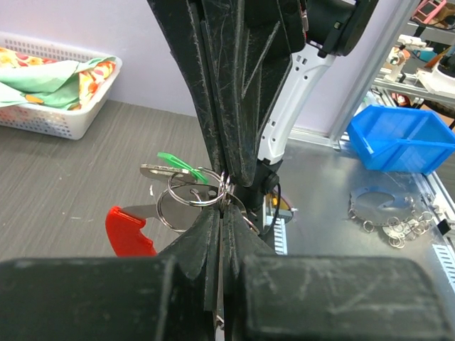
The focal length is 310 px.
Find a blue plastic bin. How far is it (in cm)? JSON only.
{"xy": [403, 141], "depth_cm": 73.6}
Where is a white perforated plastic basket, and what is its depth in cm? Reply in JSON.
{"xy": [64, 123], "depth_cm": 63.1}
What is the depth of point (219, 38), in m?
0.117
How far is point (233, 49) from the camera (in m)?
0.117
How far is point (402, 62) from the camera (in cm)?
119.5
